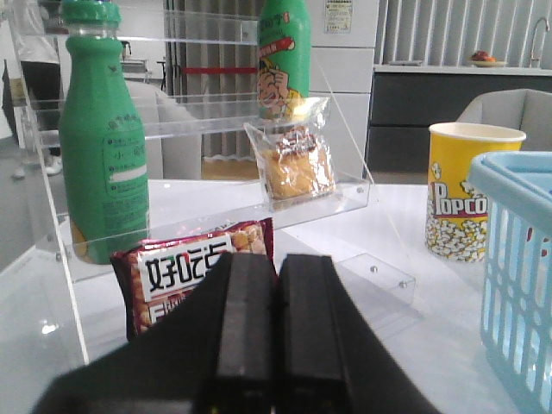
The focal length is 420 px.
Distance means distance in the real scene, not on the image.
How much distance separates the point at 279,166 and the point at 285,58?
0.130 metres

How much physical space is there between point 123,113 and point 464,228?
45.5 cm

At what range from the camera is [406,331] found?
440 millimetres

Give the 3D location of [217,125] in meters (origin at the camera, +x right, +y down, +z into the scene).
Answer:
(-0.064, -0.070, 0.464)

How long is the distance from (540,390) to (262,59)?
16.26 inches

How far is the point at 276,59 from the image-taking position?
49.3 centimetres

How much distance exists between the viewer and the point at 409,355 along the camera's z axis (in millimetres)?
405

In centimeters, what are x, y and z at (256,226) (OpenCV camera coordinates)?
(-1.8, 3.3, 38.2)

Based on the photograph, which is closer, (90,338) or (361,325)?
(361,325)

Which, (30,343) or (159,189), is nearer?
(30,343)

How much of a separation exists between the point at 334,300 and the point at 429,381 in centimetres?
33.9

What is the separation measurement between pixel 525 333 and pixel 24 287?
1.695ft

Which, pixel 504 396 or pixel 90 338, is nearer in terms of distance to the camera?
pixel 504 396

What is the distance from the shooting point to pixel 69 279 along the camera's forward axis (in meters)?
0.314

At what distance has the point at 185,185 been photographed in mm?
890

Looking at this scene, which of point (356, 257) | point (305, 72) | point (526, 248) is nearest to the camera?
point (526, 248)

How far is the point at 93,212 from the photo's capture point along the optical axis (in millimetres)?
341

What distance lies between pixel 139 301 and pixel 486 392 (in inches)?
11.69

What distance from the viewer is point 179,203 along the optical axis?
0.794 m

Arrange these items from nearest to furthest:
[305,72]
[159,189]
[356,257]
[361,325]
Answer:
[361,325] → [305,72] → [356,257] → [159,189]

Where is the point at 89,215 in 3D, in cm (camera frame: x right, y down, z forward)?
(-15.0, 2.0, 34.2)

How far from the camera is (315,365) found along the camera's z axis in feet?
0.233

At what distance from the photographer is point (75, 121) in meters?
0.325
